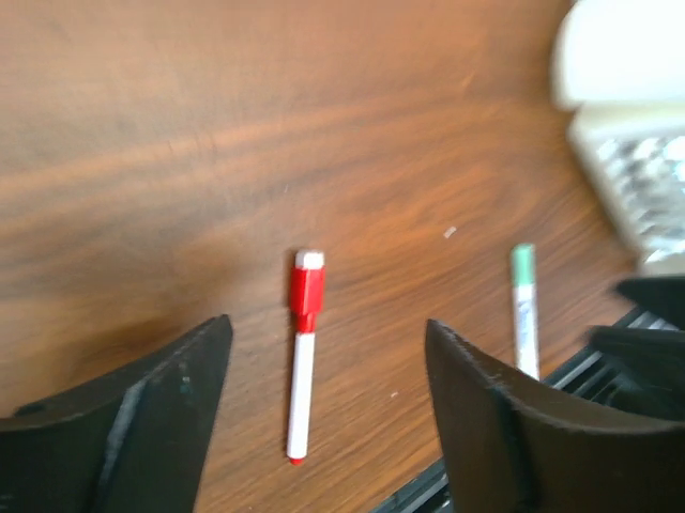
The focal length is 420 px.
I need to know: is point (404, 332) over 40 centimeters from the camera? Reply YES or NO.
Answer: NO.
I need to know: is point (544, 131) over 40 centimeters from the camera? Reply YES or NO.
Answer: NO.
I need to know: is point (17, 332) over 7 centimeters from the camera? Reply YES or NO.
Answer: YES.
I need to know: is point (269, 220) over 40 centimeters from the camera? Reply YES or NO.
Answer: NO.
I need to know: is point (210, 283) over 7.5 centimeters from the camera? Reply YES or NO.
Answer: YES.
